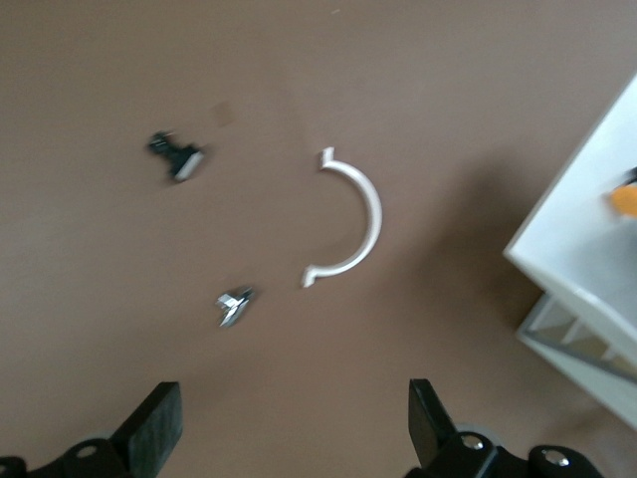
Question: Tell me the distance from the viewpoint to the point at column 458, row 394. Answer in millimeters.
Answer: 624 mm

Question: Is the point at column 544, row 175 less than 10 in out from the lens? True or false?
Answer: False

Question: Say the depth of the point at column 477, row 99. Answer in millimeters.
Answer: 585 mm

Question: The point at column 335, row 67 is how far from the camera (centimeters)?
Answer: 54.3 cm

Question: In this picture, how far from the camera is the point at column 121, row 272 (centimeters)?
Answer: 51.7 cm

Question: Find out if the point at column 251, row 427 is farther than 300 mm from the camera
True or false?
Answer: True

